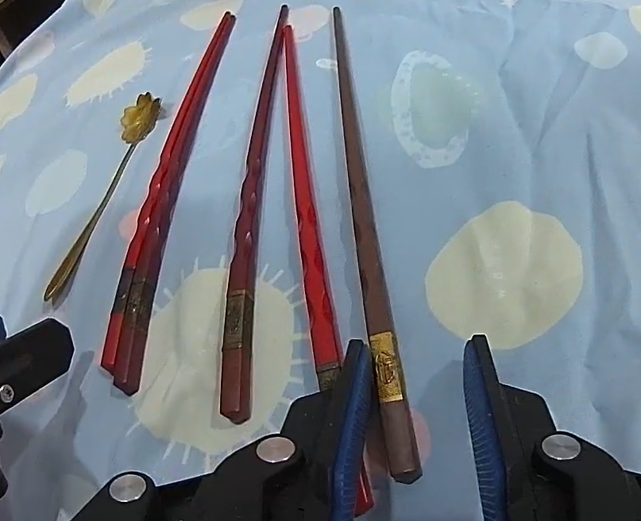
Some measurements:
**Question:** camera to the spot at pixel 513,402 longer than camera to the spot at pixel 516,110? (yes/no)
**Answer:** No

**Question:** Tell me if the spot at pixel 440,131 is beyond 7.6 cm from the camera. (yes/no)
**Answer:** Yes

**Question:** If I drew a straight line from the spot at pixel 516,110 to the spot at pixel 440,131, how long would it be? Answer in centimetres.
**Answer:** 3.1

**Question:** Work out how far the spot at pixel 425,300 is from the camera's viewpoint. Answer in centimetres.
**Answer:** 13.9

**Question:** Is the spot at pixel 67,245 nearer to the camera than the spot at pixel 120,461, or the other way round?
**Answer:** spot at pixel 120,461

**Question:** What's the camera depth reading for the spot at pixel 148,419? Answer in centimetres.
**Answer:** 14.2

